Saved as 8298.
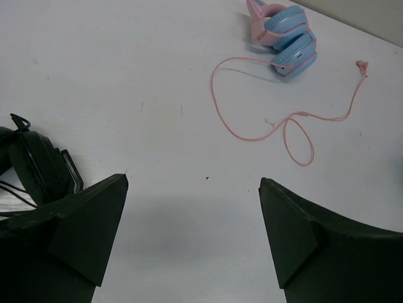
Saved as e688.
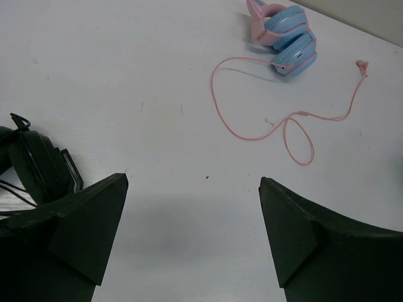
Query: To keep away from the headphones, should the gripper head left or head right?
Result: Left.
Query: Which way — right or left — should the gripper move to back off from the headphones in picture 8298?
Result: Left.
